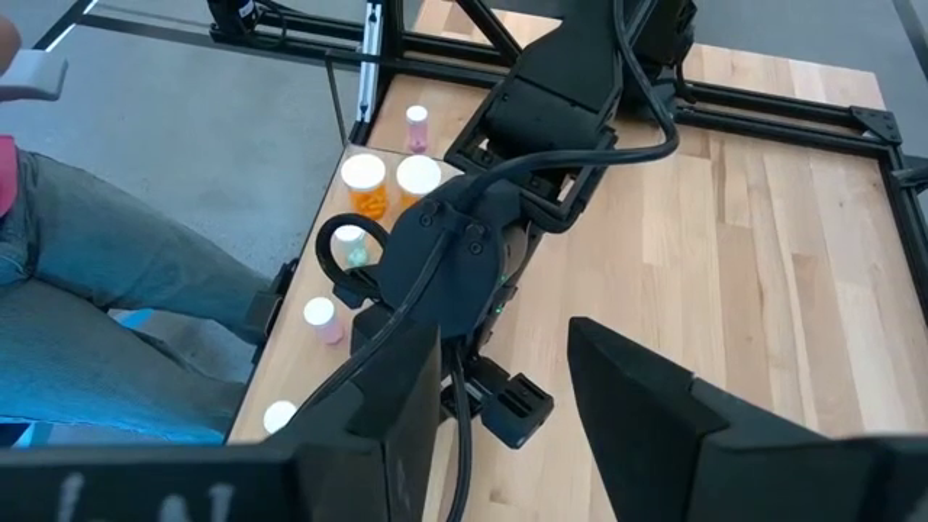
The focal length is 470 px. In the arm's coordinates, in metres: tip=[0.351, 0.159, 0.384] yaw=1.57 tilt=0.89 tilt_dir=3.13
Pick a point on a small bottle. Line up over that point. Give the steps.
Small bottle: at (321, 316)
Going straight down, the gripper lands at: (470, 487)
Error right in the image ≈ -0.134 m
Error up in the image ≈ 0.126 m
Image right, in the arm's axes = (cos(yaw), sin(yaw)) = (cos(1.57), sin(1.57)) = (0.001, 1.000)
Image up, in the arm's axes = (-sin(yaw), cos(yaw)) = (-1.000, 0.001)
Move = error right × image right + error up × image up = -0.134 × (0.001, 1.000) + 0.126 × (-1.000, 0.001) = (-0.126, -0.134) m
Target = tip + move = (0.351, 0.159) + (-0.126, -0.134) = (0.225, 0.025) m
Length of the move = √((-0.126)² + (-0.134)²) = 0.184 m
Lined up before the move (within 0.02 m)? 0.184 ≥ 0.02, so no
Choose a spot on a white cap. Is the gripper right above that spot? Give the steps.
White cap: at (363, 167)
Going straight down, the gripper lands at: (470, 487)
Error right in the image ≈ -0.115 m
Error up in the image ≈ 0.290 m
Image right, in the arm's axes = (cos(yaw), sin(yaw)) = (cos(1.57), sin(1.57)) = (0.001, 1.000)
Image up, in the arm's axes = (-sin(yaw), cos(yaw)) = (-1.000, 0.001)
Move = error right × image right + error up × image up = -0.115 × (0.001, 1.000) + 0.290 × (-1.000, 0.001) = (-0.290, -0.115) m
Target = tip + move = (0.351, 0.159) + (-0.290, -0.115) = (0.061, 0.044) m
Length of the move = √((-0.290)² + (-0.115)²) = 0.312 m
Lined up (within 0.02 m)? 0.312 ≥ 0.02, so no
